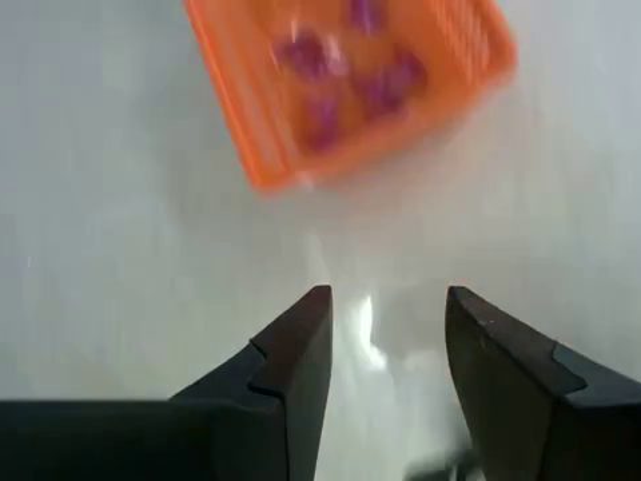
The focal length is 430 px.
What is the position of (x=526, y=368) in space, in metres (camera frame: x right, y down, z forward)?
(0.032, 0.020, 0.066)

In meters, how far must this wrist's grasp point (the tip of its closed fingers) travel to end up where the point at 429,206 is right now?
0.116

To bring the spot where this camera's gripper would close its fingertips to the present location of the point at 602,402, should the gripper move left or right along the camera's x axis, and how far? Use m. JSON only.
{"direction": "right", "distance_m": 0.018}

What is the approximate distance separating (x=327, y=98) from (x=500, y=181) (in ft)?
0.324

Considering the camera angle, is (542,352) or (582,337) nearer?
(542,352)

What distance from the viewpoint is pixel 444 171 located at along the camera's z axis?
212mm

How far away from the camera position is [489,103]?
8.18 inches

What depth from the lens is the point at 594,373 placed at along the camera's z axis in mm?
62

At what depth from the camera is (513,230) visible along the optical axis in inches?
7.83

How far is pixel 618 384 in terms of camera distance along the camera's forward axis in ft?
0.195

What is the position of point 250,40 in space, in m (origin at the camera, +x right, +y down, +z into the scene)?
(-0.037, -0.109, 0.240)

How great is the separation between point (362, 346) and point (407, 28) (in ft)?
0.537

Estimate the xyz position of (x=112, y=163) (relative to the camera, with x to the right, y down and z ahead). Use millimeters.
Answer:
(-128, -48, 281)

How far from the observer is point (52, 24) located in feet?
1.017

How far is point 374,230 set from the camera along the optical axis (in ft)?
0.726

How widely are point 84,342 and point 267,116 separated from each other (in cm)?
17.9

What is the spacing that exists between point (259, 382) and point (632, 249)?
0.189m

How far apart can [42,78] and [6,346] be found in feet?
0.587

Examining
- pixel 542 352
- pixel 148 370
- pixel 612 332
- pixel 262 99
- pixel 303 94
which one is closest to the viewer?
pixel 542 352

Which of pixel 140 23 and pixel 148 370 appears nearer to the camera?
pixel 148 370

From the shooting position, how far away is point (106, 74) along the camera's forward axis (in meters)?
0.290

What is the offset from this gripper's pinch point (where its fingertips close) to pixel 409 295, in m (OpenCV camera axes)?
(0.024, 0.009, 0.105)

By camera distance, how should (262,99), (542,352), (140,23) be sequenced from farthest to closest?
(140,23)
(262,99)
(542,352)

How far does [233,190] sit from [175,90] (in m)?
0.076

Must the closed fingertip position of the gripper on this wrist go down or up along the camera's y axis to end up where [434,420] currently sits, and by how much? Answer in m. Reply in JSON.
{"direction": "down", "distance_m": 0.067}

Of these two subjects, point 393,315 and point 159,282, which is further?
point 159,282

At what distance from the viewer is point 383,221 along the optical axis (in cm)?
22.0
